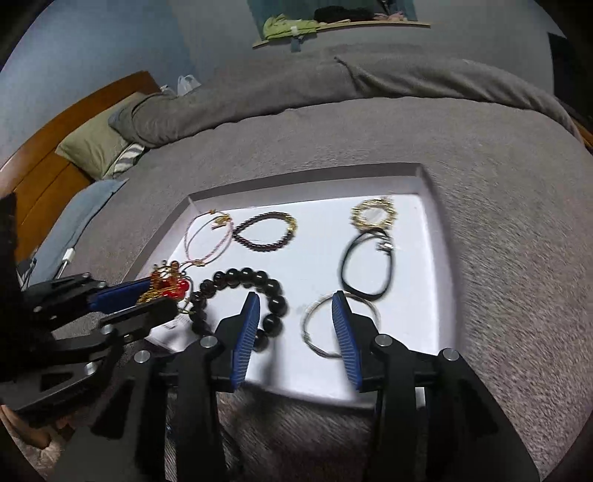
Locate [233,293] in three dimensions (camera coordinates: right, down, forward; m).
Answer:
(-0.052, 0.043, 0.191)

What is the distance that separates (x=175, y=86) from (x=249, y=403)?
2.254 m

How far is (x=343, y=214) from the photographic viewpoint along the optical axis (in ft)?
0.693

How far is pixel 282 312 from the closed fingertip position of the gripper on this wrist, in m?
0.034

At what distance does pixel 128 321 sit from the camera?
10.0 centimetres

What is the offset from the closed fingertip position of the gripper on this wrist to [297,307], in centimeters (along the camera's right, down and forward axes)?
(0.2, 1.0, 3.3)

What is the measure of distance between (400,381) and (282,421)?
0.092 metres

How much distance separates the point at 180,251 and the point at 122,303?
0.141m

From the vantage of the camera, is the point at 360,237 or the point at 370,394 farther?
the point at 360,237

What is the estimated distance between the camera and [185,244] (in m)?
0.266

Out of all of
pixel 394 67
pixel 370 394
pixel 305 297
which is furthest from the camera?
pixel 394 67

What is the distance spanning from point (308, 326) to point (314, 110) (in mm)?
516

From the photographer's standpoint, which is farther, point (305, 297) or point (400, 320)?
point (305, 297)

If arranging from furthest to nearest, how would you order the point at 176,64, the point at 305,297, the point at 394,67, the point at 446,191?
the point at 176,64 > the point at 394,67 > the point at 446,191 > the point at 305,297

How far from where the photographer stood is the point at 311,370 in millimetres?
127

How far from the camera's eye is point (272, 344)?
0.147 meters

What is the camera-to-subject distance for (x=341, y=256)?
180 mm

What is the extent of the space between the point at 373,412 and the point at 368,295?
3.11 inches

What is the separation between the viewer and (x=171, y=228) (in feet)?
0.876

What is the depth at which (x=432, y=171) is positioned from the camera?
221 millimetres

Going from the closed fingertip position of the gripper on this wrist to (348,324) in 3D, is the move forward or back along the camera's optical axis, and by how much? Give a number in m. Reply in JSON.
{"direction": "back", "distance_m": 0.037}

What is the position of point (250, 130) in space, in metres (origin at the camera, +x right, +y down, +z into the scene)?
(-0.108, -0.281, 0.514)

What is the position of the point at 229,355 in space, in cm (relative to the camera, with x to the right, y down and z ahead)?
(-2.3, 4.1, 7.3)

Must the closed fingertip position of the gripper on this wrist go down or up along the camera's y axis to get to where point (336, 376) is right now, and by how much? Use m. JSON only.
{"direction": "down", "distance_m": 0.044}

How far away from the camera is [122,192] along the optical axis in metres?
0.578

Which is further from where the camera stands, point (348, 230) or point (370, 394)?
point (348, 230)

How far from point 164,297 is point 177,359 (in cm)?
6.0
